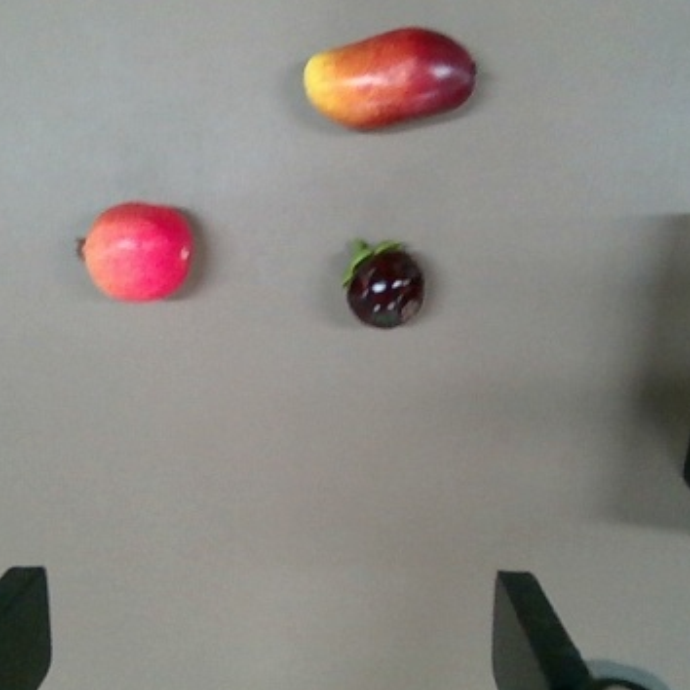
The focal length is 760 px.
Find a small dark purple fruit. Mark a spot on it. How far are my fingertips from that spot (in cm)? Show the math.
Where the fingertips would meet: pixel (270, 609), depth: about 16.4 cm
Small dark purple fruit: pixel (383, 281), depth: about 55.0 cm
Ahead = object depth - fingertip depth = 55.0 - 16.4 = 38.6 cm
Right of the fingertips: about 5.7 cm
Down from the fingertips: about -9.3 cm
Straight-line distance = sqrt(ahead^2 + right^2 + down^2) = sqrt(38.6^2 + 5.7^2 + (-9.3)^2) = 40.1 cm
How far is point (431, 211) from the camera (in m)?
0.59
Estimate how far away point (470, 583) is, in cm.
63.6
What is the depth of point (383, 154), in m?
0.58
